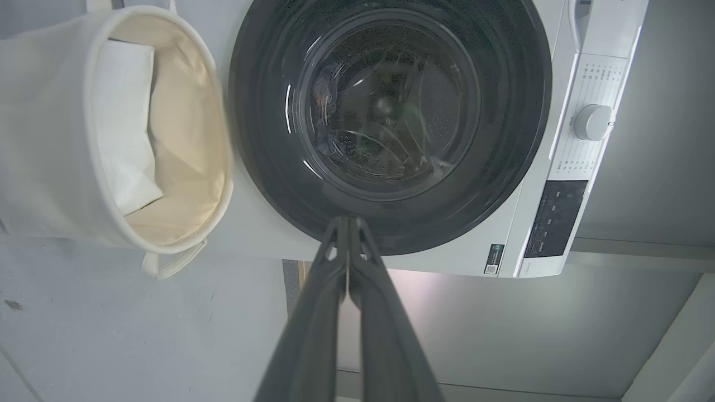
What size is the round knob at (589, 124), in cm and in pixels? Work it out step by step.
True size ≈ 5.8 cm
Endpoints: (587, 140), (594, 103)
Size in pixels = √((594 - 587)² + (140 - 103)²) = 38 px
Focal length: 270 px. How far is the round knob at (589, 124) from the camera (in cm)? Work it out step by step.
Depth = focal length × true size / size in pixels = 270 × 5.8 / 38 = 41.2 cm
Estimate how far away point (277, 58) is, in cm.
42.4
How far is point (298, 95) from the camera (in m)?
0.46
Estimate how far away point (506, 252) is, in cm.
52.2
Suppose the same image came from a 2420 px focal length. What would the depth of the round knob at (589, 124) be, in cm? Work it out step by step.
Depth = focal length × true size / size in pixels = 2420 × 5.8 / 38 = 369.4 cm
